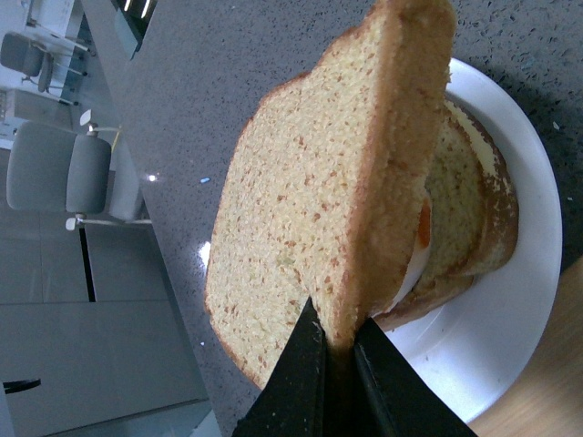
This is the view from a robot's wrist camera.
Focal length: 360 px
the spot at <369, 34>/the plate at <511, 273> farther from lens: the plate at <511, 273>
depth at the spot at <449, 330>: 15.9 cm
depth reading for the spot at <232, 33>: 37.2 cm
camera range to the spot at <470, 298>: 15.4 cm
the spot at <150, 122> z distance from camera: 53.2 cm
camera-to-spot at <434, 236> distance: 13.8 cm
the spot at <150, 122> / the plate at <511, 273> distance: 51.8 cm
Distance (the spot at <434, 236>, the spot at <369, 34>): 7.9 cm
